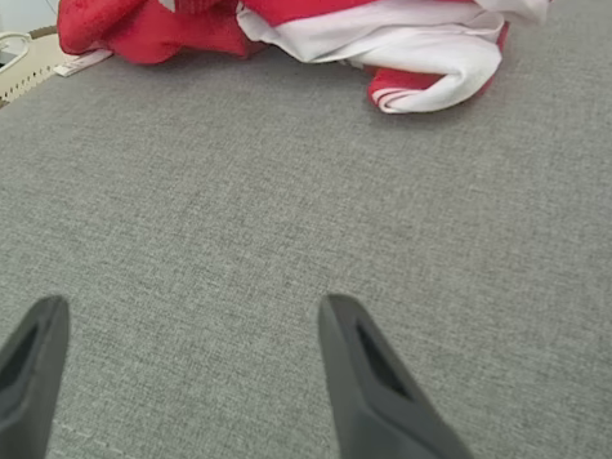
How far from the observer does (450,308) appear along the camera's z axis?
0.687 feet

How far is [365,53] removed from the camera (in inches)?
11.10

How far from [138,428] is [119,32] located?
0.690 ft

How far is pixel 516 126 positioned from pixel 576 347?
0.350 feet

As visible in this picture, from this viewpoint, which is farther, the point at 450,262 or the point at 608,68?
the point at 608,68

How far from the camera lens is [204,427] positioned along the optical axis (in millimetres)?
181

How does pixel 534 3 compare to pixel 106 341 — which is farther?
pixel 534 3

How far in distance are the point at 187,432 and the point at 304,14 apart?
180mm

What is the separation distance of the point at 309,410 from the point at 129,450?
0.181ft

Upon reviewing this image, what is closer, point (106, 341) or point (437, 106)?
point (106, 341)

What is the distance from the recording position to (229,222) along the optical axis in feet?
0.76

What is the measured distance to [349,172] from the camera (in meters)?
0.25

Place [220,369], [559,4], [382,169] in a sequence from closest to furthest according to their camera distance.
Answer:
[220,369]
[382,169]
[559,4]

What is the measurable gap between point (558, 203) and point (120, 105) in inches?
7.42

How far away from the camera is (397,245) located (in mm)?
226

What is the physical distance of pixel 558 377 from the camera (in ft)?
0.64

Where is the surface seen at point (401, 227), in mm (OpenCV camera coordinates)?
(32, 0, 232)

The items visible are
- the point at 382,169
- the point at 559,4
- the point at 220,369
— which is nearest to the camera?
the point at 220,369

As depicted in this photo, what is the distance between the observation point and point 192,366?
19.3 centimetres

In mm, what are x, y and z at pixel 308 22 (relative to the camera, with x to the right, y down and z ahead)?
(0, -85, 275)

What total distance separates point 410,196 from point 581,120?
0.09m

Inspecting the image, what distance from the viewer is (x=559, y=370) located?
0.644 feet

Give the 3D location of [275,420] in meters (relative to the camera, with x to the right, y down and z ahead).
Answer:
(-0.009, 0.057, 0.182)
